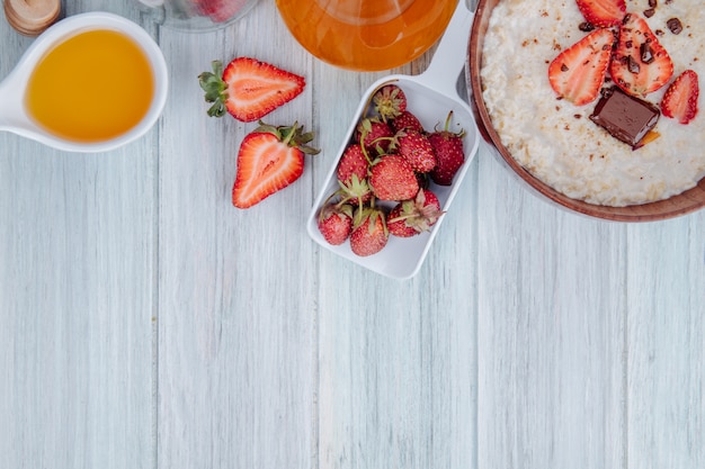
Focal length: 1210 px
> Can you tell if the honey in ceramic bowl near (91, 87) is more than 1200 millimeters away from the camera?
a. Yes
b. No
b
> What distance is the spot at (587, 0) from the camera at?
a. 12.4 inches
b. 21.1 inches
b
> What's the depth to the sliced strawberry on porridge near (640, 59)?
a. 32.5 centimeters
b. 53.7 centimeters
b
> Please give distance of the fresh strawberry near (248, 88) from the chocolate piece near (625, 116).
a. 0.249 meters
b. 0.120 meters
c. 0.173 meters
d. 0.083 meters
c
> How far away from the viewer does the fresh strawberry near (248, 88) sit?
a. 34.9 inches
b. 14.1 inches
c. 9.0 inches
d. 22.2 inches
d
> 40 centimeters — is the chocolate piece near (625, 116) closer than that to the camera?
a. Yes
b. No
b
